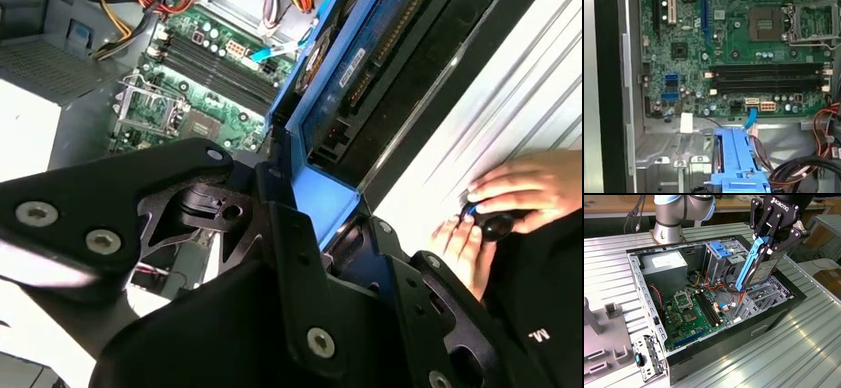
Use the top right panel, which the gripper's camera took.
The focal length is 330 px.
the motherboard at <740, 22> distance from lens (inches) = 16.4
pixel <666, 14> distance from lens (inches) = 16.2
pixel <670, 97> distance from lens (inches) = 16.6
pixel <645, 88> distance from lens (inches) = 16.7
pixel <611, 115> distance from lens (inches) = 10.7
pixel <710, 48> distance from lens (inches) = 16.5
